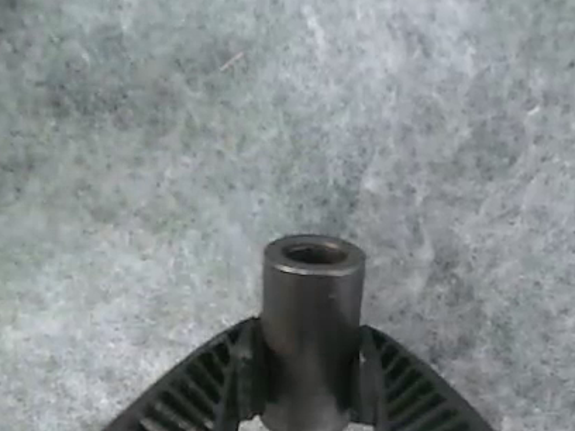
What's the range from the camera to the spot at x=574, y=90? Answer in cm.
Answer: 13.1
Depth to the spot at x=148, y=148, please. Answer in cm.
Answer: 13.7
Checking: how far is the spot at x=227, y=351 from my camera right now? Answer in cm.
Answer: 11.6
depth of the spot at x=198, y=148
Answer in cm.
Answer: 13.6
